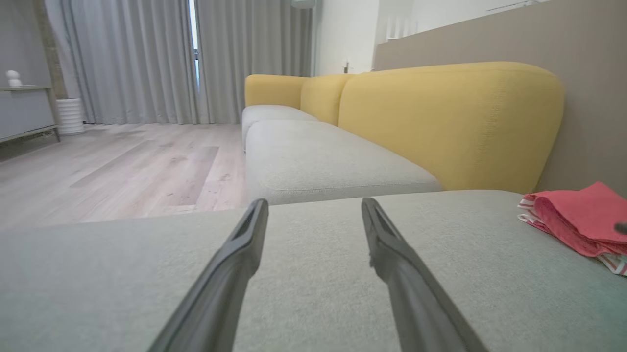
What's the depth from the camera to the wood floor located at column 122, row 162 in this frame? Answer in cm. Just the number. 167
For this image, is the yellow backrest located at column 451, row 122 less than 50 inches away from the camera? Yes.
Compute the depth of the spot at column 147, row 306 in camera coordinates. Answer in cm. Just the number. 20
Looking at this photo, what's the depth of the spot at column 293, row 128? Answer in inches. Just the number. 44
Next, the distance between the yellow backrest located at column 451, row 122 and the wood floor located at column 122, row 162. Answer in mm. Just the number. 2024
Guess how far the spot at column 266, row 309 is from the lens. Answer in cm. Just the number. 21
